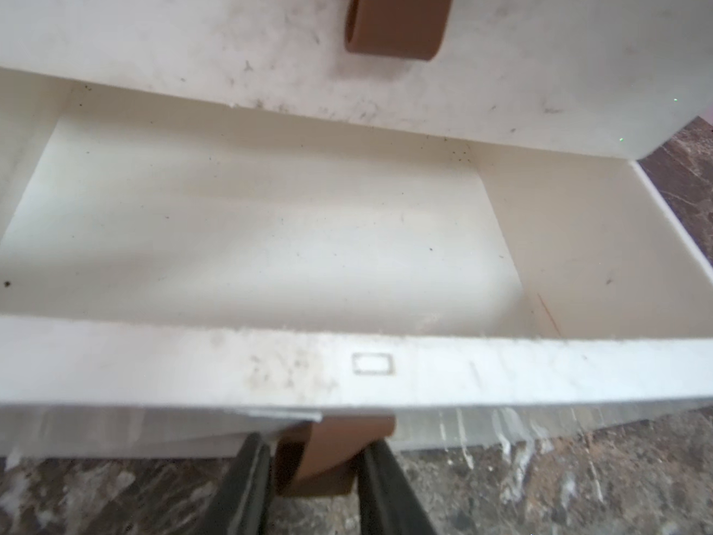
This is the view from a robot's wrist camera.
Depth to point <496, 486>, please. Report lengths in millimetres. 151 millimetres
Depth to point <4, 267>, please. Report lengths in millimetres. 120 millimetres
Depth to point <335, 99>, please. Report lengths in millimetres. 98 millimetres
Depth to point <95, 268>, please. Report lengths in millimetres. 131 millimetres
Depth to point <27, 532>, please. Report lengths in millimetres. 97 millimetres
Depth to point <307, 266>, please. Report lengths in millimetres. 161 millimetres
